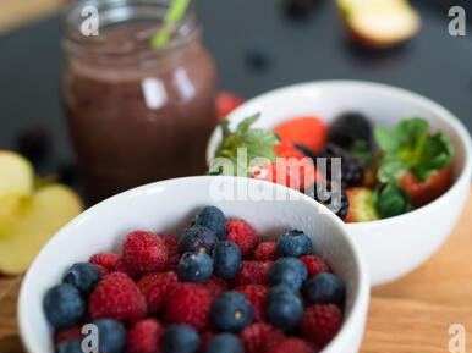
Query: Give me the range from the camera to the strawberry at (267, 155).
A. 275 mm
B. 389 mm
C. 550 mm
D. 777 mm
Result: B
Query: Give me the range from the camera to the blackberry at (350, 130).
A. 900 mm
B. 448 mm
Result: B
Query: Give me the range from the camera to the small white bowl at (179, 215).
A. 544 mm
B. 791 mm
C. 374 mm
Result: C
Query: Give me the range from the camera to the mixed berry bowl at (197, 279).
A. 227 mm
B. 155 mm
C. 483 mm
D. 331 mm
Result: D
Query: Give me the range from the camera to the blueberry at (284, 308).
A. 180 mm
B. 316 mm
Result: B
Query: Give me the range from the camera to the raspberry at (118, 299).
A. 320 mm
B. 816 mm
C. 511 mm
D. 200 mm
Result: A
